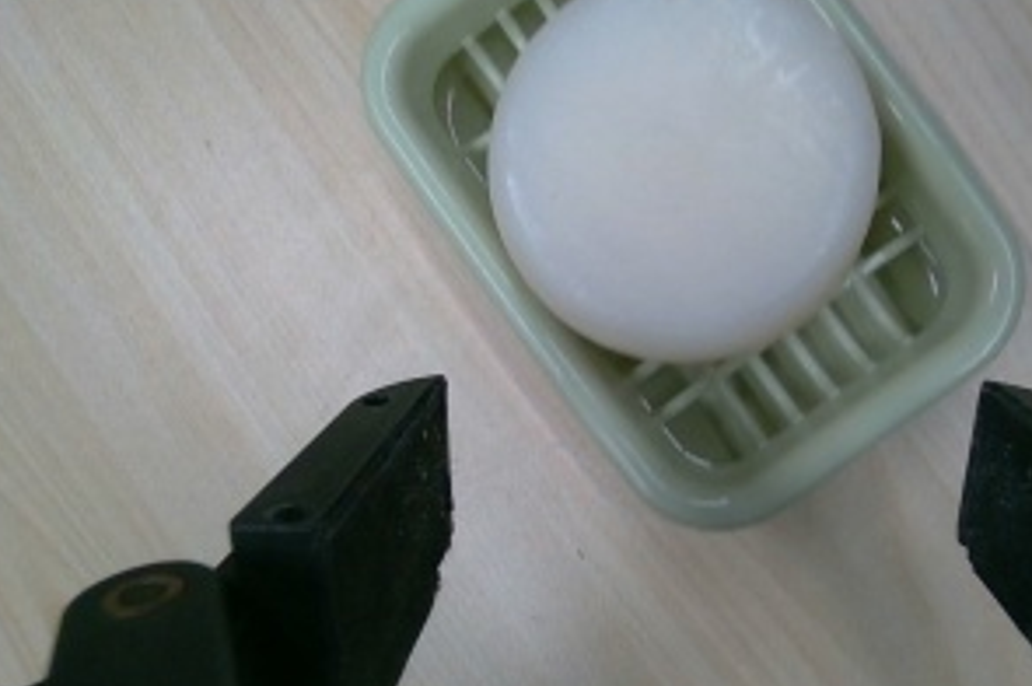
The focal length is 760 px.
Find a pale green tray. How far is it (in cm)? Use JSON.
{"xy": [729, 432], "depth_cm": 15.8}
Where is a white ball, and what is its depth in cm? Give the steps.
Location: (687, 134)
Endpoints: (547, 302), (824, 25)
Span in the image = sqrt((824 - 547)^2 + (302 - 25)^2) = 392 px
True span ≈ 6.2 cm
Distance = focal length * true span / span in the image = 760 * 6.2 / 392 = 12.0 cm
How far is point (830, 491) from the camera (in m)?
0.172
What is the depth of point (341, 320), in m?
0.179
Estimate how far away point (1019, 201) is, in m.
0.165
